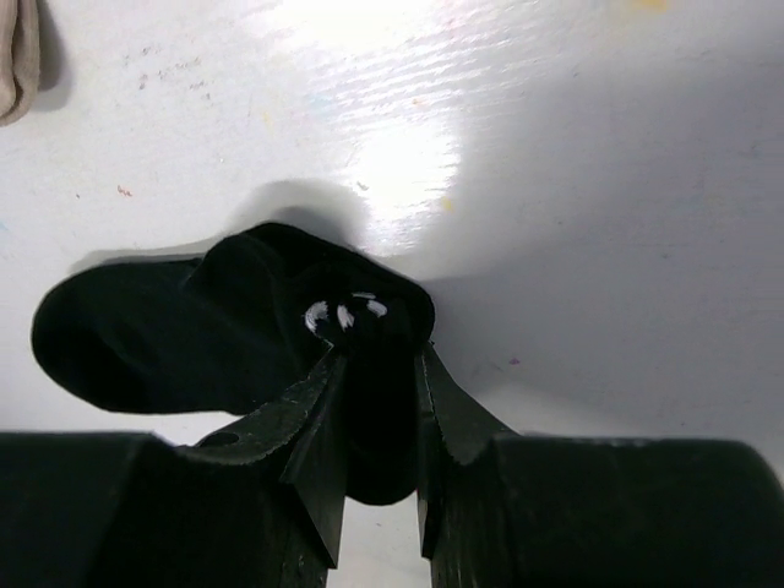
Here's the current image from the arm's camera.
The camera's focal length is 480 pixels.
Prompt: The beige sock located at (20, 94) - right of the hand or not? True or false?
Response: False.

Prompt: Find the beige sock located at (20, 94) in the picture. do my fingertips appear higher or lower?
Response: In the picture, the fingertips appear lower than the beige sock located at (20, 94).

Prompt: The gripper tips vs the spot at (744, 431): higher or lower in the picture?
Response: In the picture, the gripper tips appear higher than the spot at (744, 431).

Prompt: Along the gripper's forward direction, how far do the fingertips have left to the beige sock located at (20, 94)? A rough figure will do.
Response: Something like 5 cm.

